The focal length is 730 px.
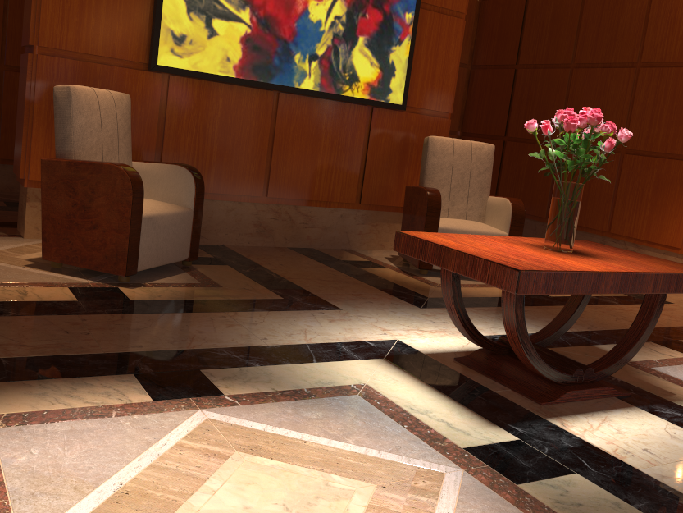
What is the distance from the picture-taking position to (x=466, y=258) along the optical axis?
2603 millimetres

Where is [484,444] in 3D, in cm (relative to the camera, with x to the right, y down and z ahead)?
(45, 59, 229)

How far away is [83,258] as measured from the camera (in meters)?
3.75

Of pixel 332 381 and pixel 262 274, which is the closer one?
pixel 332 381

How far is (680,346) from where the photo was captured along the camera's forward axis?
3.92 metres

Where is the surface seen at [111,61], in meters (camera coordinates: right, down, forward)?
(-1.44, -1.22, 4.54)

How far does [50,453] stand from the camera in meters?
1.89

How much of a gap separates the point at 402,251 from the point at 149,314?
1171 mm

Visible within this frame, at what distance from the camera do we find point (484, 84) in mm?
8430

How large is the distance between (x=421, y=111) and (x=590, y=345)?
107 inches

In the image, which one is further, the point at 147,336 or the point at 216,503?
the point at 147,336

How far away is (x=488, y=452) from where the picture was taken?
223cm

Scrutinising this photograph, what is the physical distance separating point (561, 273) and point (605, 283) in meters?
0.24

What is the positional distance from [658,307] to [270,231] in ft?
9.86

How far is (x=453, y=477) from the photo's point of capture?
2.04 meters

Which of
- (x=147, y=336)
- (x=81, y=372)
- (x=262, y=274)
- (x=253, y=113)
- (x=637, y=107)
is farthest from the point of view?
(x=637, y=107)

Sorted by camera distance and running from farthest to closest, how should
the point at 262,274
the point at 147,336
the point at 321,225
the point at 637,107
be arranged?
the point at 637,107
the point at 321,225
the point at 262,274
the point at 147,336

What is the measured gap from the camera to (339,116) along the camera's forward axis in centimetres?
540

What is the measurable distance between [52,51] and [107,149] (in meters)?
0.85

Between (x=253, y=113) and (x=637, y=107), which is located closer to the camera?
(x=253, y=113)

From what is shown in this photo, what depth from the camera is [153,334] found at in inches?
117

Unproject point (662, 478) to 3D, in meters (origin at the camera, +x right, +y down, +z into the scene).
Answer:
(0.97, 0.67, 2.21)

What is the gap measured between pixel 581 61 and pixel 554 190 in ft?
15.8
